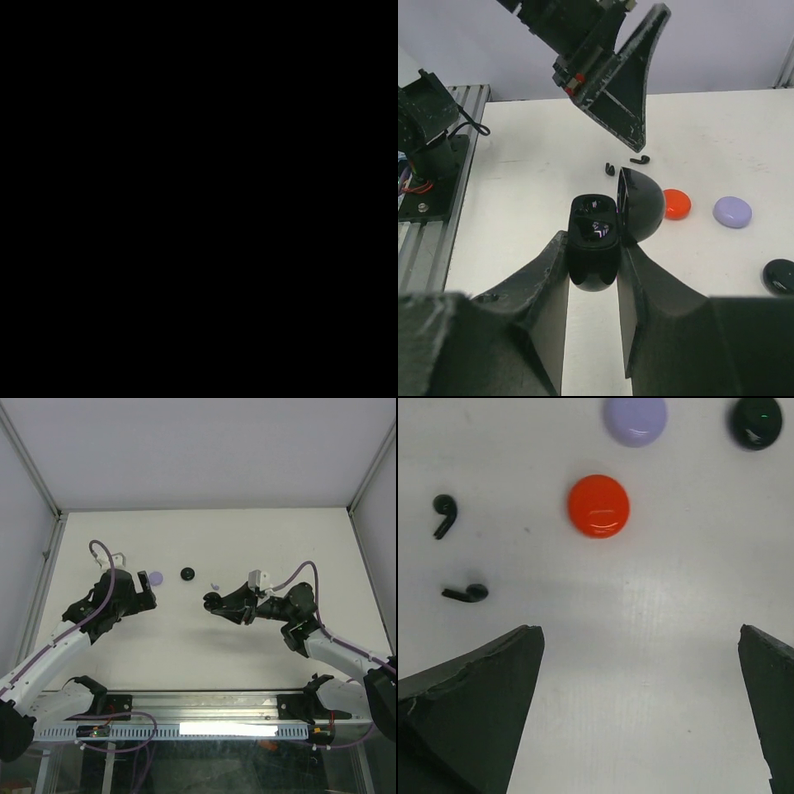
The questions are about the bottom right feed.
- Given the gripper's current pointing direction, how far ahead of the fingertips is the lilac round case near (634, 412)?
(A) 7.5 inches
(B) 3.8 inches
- (A)
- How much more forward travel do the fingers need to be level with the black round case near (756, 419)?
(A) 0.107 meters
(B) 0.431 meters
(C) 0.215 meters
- (C)
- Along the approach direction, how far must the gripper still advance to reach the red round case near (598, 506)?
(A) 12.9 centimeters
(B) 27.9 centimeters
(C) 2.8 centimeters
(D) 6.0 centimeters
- (A)
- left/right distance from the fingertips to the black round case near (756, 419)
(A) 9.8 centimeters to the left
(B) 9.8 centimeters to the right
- (B)
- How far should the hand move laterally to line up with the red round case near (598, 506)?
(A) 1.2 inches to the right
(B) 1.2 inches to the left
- (B)
